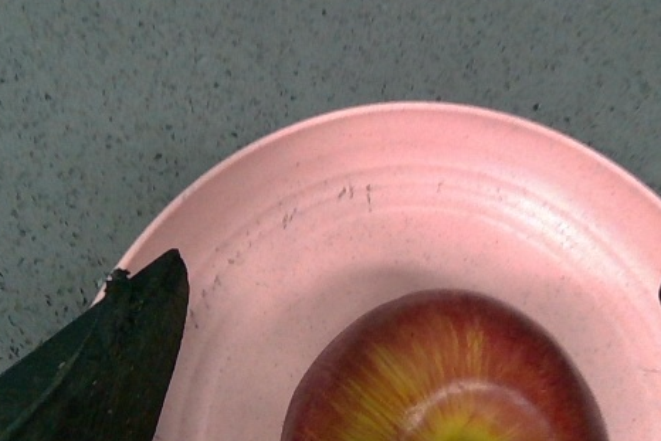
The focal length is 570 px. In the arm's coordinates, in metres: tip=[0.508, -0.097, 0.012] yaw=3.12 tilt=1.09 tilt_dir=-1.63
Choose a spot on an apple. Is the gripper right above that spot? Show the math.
Apple: pixel (444, 411)
Spot straight below the gripper: (398, 324)
Gap right in the image ≈ 0.009 m
Gap up in the image ≈ -0.019 m
Image right, in the arm's axes = (cos(yaw), sin(yaw)) = (cos(3.12), sin(3.12)) = (-1.000, 0.022)
Image up, in the arm's axes = (-sin(yaw), cos(yaw)) = (-0.022, -1.000)
Move = gap right × image right + gap up × image up = 0.009 × (-1.000, 0.022) + (-0.019) × (-0.022, -1.000) = (-0.009, 0.019) m
New position = tip + move = (0.508, -0.097) + (-0.009, 0.019) = (0.499, -0.078) m
Distance to move = √((-0.009)² + 0.019²) = 0.021 m
Lined up (within 0.02 m)? 0.021 ≥ 0.02, so no
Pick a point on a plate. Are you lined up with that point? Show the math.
Plate: pixel (396, 183)
Spot straight below the gripper: (398, 324)
Gap right in the image ≈ 0.009 m
Gap up in the image ≈ 0.067 m
Image right, in the arm's axes = (cos(yaw), sin(yaw)) = (cos(3.12), sin(3.12)) = (-1.000, 0.022)
Image up, in the arm's axes = (-sin(yaw), cos(yaw)) = (-0.022, -1.000)
Move = gap right × image right + gap up × image up = 0.009 × (-1.000, 0.022) + 0.067 × (-0.022, -1.000) = (-0.010, -0.067) m
New position = tip + move = (0.508, -0.097) + (-0.010, -0.067) = (0.498, -0.164) m
Distance to move = √((-0.010)² + (-0.067)²) = 0.068 m
Lined up (within 0.02 m)? 0.068 ≥ 0.02, so no
